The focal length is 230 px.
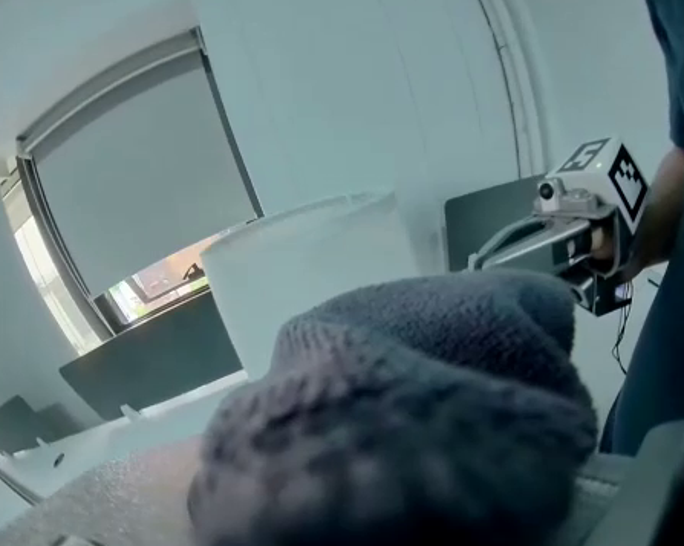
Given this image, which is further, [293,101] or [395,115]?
[395,115]

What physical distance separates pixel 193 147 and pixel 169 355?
0.636 metres

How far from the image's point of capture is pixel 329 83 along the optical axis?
54.9cm

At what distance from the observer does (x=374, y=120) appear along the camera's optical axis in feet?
2.033

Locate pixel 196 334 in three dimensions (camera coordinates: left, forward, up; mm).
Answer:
(377, 527, -152)

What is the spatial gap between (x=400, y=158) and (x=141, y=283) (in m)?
1.299

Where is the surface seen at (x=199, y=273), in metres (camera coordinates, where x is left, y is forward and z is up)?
(0.708, 1.051, 0.011)

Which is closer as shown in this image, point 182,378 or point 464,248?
point 182,378

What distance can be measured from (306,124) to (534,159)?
42.17 inches

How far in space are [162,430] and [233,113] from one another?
859mm

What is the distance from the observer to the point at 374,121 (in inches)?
24.44

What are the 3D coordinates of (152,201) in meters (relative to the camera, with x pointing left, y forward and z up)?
(0.619, 0.628, 0.250)

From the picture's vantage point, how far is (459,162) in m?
0.762

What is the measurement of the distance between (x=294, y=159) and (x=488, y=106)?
2.719 feet

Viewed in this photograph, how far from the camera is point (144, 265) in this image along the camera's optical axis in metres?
0.669

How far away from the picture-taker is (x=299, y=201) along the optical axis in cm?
59.7

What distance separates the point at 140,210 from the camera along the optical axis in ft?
2.034

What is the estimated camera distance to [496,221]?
797mm

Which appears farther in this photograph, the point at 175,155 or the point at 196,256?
the point at 196,256

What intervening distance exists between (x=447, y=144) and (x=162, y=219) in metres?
0.997

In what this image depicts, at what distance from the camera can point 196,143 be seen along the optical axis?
631 mm

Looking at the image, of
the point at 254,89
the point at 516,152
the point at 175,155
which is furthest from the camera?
the point at 516,152

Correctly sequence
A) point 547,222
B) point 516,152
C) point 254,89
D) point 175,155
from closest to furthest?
point 547,222 < point 254,89 < point 175,155 < point 516,152
